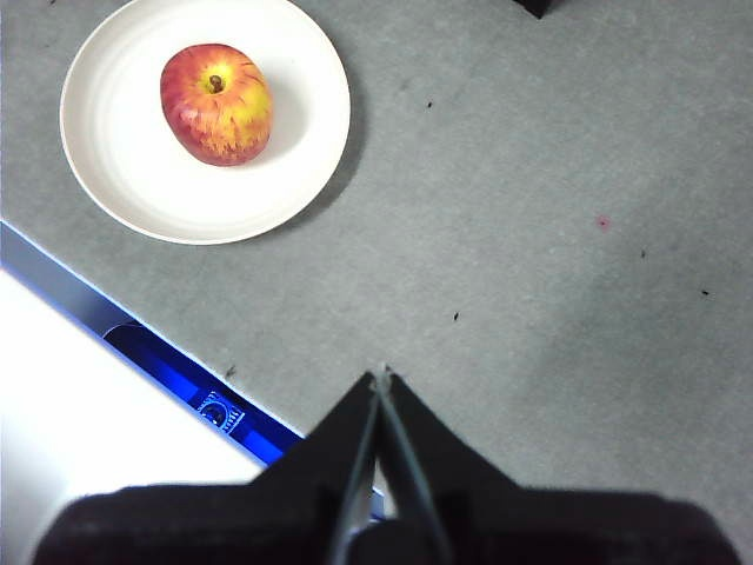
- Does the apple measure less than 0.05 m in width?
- no
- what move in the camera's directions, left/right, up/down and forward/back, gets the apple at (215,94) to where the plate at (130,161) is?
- 0.076 m left, 0.031 m down, 0.048 m forward
